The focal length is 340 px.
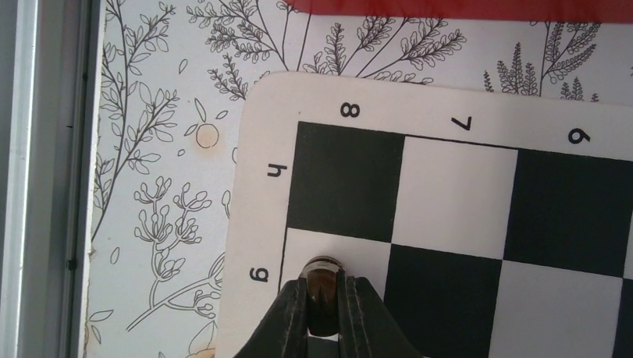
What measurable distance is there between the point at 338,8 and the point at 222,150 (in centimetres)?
6.4

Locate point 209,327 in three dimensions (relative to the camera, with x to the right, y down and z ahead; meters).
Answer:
(-0.040, 0.055, 0.124)

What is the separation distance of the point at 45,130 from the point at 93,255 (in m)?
0.053

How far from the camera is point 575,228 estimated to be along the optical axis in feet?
0.352

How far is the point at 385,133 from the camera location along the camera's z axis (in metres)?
0.115

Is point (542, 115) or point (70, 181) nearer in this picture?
point (542, 115)

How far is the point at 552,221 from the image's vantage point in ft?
0.355

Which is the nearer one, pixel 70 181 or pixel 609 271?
pixel 609 271

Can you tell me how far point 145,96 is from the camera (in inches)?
4.97

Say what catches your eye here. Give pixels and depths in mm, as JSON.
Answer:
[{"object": "board", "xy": [456, 106], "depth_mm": 111}]

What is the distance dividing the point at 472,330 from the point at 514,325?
0.045 feet

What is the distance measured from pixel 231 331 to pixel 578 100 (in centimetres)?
14.4

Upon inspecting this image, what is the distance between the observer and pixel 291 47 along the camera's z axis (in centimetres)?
11.9

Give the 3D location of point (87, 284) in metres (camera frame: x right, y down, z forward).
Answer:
(-0.089, 0.041, 0.130)

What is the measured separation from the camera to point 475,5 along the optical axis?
0.109 meters

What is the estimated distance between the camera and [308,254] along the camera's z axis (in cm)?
11.8

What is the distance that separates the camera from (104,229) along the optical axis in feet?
0.424
